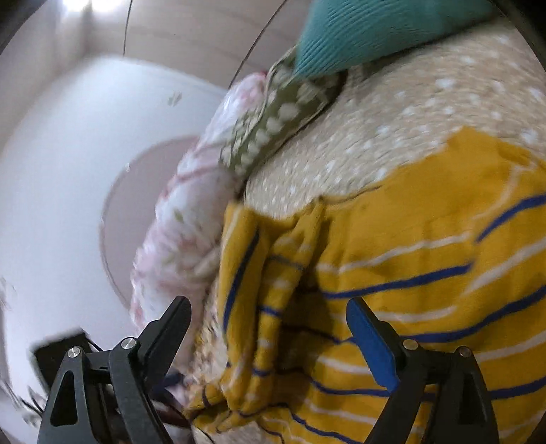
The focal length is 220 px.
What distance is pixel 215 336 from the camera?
0.435 m

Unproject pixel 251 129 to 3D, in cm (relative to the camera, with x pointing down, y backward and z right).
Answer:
(-19.9, -43.8, -4.6)

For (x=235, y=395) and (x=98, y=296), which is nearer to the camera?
(x=235, y=395)

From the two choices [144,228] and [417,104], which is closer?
[417,104]

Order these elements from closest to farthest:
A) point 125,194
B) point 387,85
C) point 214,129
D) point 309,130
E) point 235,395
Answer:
1. point 235,395
2. point 387,85
3. point 309,130
4. point 214,129
5. point 125,194

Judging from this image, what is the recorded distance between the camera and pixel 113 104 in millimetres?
1326

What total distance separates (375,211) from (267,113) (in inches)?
11.80

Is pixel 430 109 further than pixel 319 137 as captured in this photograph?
No

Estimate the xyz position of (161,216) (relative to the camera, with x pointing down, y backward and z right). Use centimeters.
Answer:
(-2.2, -58.7, -33.0)

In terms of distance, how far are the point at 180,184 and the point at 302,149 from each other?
41.1 centimetres

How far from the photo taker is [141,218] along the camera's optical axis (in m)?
1.311

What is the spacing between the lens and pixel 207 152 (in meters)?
0.649

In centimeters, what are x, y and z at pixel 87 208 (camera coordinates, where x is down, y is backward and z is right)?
(-13.2, -113.5, -132.2)

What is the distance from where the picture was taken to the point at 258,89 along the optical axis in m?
0.897

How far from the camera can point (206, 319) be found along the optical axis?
556 mm

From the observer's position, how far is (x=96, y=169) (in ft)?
3.990

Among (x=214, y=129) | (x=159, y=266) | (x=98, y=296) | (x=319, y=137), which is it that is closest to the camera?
(x=319, y=137)

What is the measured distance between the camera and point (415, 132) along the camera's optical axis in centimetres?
16.0

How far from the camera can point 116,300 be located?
3.640ft

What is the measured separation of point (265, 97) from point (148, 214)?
4.314 feet

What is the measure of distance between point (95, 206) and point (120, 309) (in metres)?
0.747

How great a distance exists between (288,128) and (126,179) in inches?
56.58

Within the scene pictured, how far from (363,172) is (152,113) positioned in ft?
6.460
